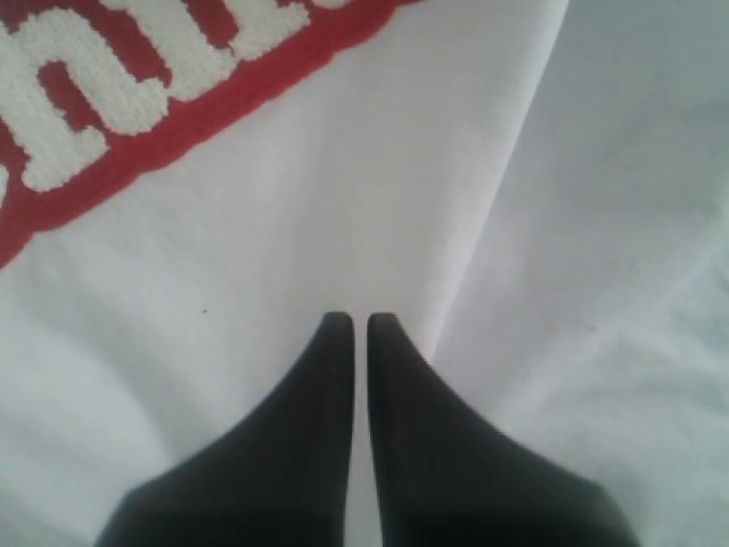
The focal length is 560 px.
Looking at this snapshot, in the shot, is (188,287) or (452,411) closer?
(452,411)

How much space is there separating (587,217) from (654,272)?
0.035 meters

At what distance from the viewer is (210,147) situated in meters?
0.174

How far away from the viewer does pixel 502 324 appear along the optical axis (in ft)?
0.670

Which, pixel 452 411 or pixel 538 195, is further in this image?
pixel 538 195

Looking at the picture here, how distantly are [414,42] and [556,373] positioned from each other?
0.129 m

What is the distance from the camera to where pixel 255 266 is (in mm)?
185

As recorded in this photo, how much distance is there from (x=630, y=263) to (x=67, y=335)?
19.5 centimetres

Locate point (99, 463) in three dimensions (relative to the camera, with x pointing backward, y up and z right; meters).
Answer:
(-0.185, -0.071, -0.085)

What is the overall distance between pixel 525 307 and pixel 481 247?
2.8 centimetres

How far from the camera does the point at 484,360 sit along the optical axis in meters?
0.205

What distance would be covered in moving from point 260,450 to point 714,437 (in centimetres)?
22.1

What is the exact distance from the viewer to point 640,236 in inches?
8.23

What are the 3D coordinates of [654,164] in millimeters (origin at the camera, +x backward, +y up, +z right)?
(-207, 30, 107)

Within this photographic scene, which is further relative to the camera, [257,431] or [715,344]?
[715,344]

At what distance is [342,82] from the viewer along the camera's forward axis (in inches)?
7.08

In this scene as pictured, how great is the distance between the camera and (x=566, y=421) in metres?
0.212

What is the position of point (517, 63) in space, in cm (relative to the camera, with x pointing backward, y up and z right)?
(-19.0, 6.2, 5.2)

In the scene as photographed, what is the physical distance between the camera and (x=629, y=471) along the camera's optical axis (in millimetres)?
217

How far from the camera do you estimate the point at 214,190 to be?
0.176m

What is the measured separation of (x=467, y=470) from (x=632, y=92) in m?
0.180
